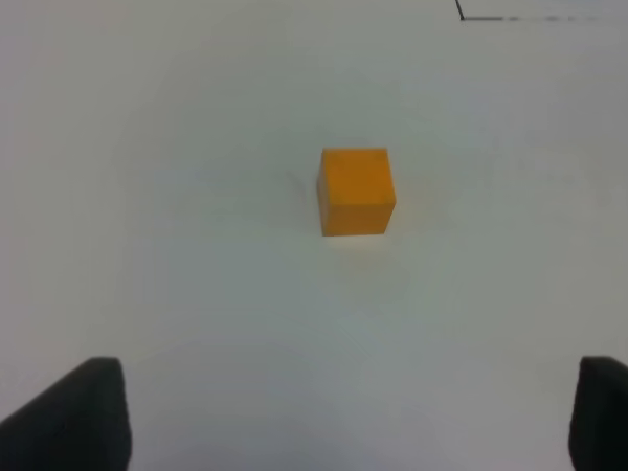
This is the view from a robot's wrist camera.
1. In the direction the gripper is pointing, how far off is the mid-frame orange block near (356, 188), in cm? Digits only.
23.4
